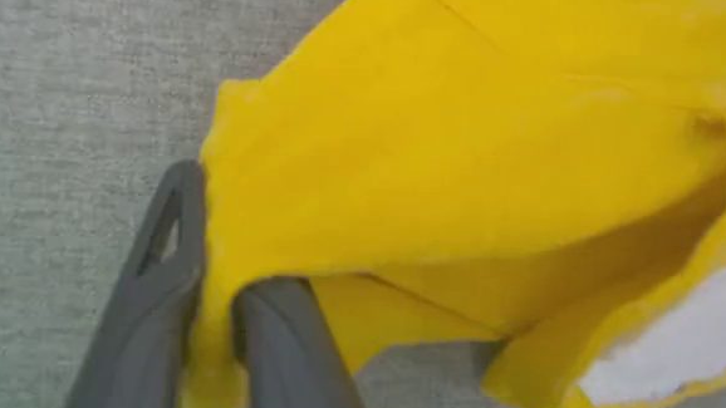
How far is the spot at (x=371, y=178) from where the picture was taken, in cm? The spot at (x=371, y=178) sits about 9.9 centimetres away.
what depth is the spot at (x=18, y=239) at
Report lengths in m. About 0.101 metres.
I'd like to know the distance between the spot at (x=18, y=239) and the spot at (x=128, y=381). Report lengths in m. Around 0.053 metres, point to point.
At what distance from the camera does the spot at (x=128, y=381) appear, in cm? 6.3 centimetres from the camera.
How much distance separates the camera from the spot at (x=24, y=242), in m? 0.101 metres, roughly.
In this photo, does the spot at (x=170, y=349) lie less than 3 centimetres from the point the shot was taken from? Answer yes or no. No
